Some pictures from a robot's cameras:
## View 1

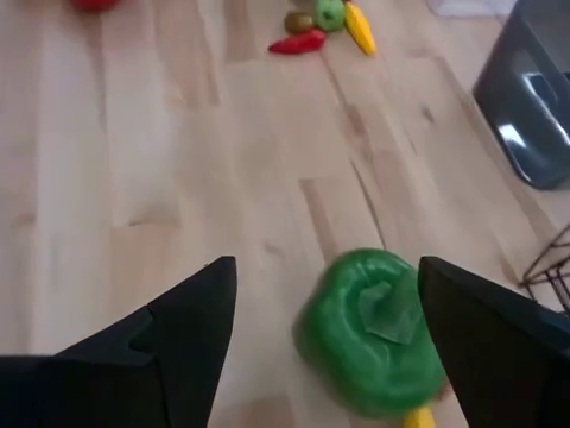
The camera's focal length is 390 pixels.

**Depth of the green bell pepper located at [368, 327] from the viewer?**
16.9 cm

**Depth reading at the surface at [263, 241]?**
26.2 cm

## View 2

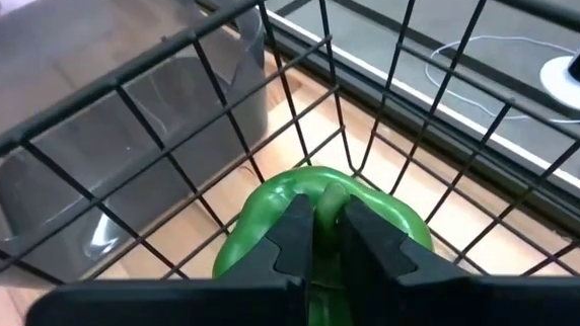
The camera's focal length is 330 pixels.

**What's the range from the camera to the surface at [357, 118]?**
23.6 cm

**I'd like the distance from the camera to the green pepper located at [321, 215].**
10.4 cm

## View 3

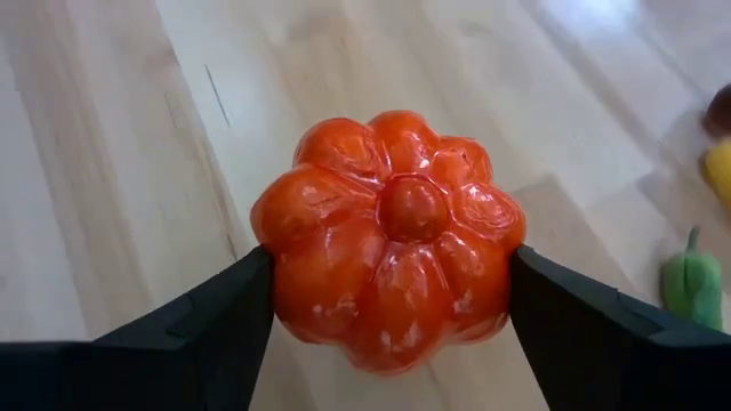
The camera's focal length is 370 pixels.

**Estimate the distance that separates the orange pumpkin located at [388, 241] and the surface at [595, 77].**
15.8 cm

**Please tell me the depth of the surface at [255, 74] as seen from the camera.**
18.6 cm

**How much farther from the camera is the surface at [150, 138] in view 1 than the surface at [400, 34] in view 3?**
10.0 cm

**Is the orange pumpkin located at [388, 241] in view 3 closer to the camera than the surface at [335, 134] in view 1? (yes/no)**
yes

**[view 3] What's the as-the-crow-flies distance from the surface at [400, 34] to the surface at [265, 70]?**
7.2 cm

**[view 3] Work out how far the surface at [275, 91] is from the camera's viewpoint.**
18.2 cm

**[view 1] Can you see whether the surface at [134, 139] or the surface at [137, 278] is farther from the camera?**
the surface at [134, 139]

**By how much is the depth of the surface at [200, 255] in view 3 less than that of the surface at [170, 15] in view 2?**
10.1 cm

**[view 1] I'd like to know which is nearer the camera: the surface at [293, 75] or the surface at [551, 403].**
the surface at [551, 403]

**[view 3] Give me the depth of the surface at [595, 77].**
18.3 cm

